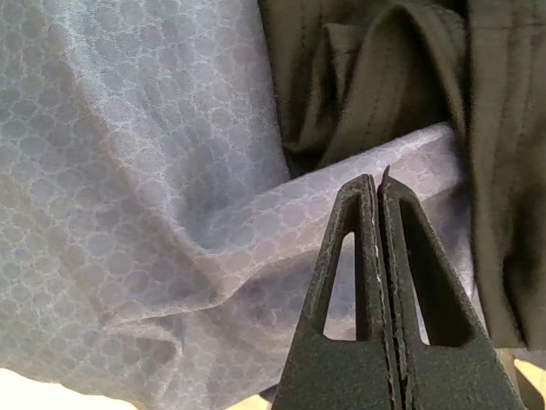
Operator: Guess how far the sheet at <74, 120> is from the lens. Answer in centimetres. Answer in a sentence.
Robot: The picture puts the sheet at <74, 120> at a depth of 15.5 cm.
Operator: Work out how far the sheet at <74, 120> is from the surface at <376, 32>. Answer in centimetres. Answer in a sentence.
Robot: Measured point to point, the sheet at <74, 120> and the surface at <376, 32> are 9.5 cm apart.
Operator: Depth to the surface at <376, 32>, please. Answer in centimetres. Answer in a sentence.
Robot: Measured from the camera, the surface at <376, 32> is 14.7 cm away.
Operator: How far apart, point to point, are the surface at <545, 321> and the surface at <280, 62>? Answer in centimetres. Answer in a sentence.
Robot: A straight line from the surface at <545, 321> to the surface at <280, 62> would be 12.3 cm long.
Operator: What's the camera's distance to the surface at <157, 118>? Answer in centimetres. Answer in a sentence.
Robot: Judging by eye, the surface at <157, 118> is 15.3 cm from the camera.
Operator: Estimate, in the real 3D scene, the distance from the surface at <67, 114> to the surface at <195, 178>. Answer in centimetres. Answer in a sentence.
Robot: The segment joining the surface at <67, 114> and the surface at <195, 178> has a length of 4.2 cm.
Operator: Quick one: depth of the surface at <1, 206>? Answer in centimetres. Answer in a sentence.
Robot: The range from the camera to the surface at <1, 206> is 17.1 cm.
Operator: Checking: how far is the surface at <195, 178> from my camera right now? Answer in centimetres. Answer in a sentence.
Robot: Along the camera's viewing axis, the surface at <195, 178> is 15.8 cm out.
